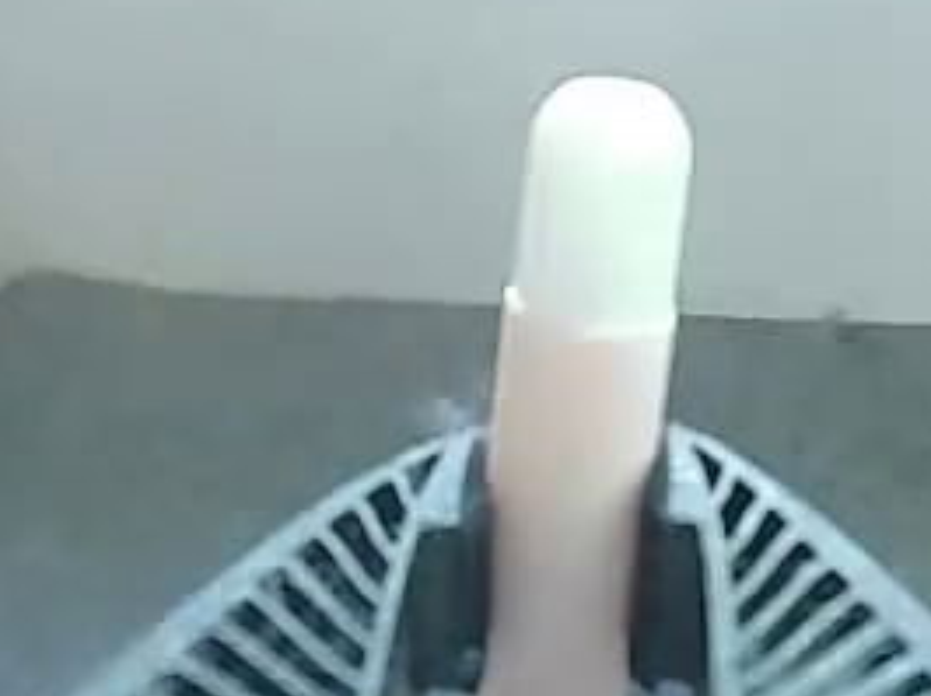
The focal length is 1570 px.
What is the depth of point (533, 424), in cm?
12.4
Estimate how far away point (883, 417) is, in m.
0.550
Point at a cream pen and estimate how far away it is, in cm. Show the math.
Position in the image: (586, 348)
Edge pixels: (495, 541), (631, 558)
Apparent span = sqrt((631 - 495)**2 + (558 - 541)**2) = 137 px
Real span ~ 1.1 cm
Distance = focal length * real span / apparent span = 1570 * 1.1 / 137 = 12.6 cm
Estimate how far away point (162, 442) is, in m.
0.669
